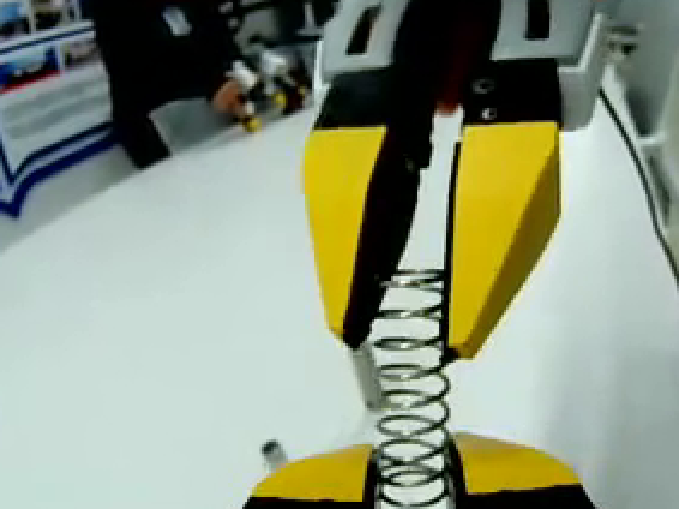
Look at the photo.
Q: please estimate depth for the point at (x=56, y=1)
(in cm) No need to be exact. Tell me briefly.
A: Around 200 centimeters.
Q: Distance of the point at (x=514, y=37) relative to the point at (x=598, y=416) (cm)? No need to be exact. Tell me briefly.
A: Estimated: 26 centimeters.
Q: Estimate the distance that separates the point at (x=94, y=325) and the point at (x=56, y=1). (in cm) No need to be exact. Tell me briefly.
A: Looks like 225 centimeters.
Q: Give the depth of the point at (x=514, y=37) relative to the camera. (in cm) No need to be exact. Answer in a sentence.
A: I'd say 11 centimeters.
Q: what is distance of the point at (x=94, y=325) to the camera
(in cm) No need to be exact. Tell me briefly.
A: Roughly 54 centimeters.
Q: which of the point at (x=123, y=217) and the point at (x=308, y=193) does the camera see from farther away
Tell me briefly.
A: Farther: the point at (x=123, y=217)
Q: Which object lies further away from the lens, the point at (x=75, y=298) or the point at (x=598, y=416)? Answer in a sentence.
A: I'd go with the point at (x=75, y=298).
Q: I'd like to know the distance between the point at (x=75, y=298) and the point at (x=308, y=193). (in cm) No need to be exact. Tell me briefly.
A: Somewhere around 63 centimeters.
